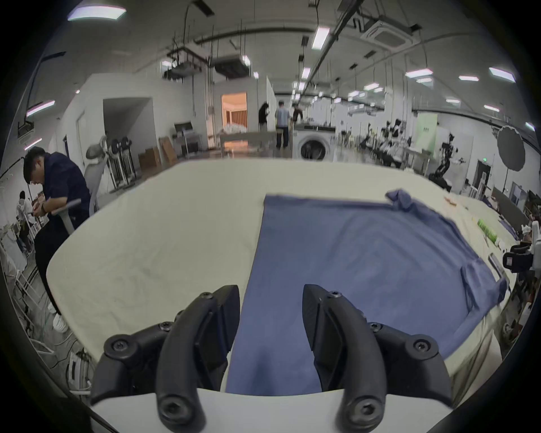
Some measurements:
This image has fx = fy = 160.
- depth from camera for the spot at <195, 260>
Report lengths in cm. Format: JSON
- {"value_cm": 26.7}
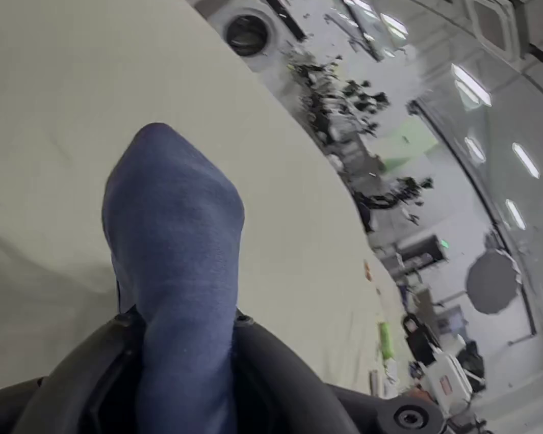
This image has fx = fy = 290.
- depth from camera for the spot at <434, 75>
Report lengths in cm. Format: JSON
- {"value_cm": 654.9}
